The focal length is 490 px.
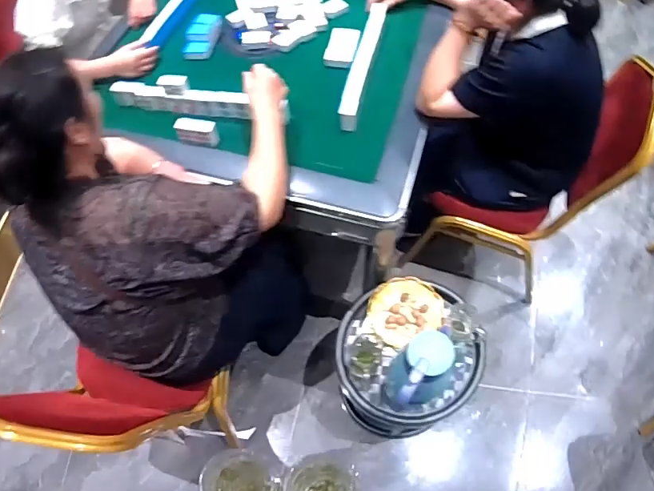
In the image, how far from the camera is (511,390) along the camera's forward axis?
4.775ft

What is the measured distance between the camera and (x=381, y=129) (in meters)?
1.040

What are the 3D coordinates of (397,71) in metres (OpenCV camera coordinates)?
(0.164, -0.402, 1.081)

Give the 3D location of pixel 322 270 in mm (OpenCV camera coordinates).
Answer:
(-15, 82, 1635)

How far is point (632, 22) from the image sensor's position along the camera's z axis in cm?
206.1

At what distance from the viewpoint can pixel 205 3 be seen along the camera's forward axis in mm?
1266

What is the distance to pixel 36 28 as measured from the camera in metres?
1.113

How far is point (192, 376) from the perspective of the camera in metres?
1.083

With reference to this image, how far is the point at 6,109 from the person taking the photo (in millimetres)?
567

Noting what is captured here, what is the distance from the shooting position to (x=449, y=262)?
161.3 centimetres

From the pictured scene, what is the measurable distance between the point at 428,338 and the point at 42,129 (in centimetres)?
76.4

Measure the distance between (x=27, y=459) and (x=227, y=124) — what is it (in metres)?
1.334

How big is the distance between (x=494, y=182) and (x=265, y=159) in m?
0.617

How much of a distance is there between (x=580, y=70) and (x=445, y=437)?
1153 mm

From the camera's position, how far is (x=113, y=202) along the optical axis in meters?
0.731

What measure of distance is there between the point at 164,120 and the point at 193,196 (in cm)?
41.0

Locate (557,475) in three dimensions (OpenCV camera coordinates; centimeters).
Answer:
(72.9, 73.0, 130.9)
